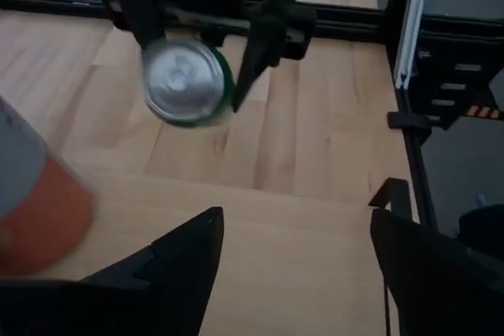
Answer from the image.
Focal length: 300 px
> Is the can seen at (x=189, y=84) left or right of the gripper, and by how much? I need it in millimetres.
Left: 68 millimetres
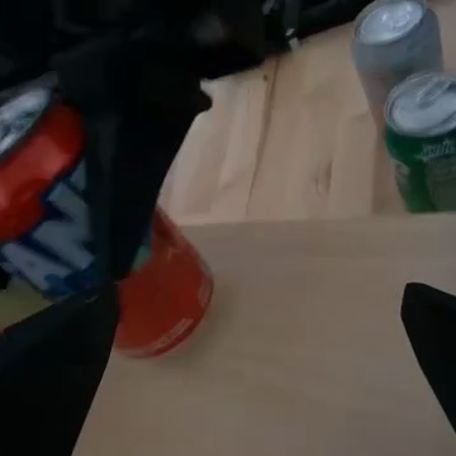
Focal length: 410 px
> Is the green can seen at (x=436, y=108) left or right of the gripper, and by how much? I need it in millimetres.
Right: 115 millimetres
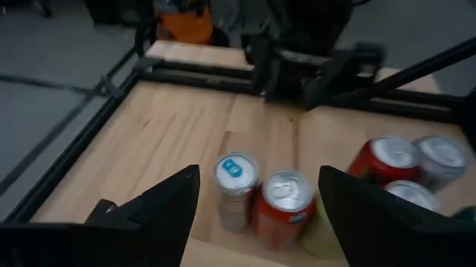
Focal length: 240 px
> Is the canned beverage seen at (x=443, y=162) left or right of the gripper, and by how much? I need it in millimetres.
Right: 240 millimetres
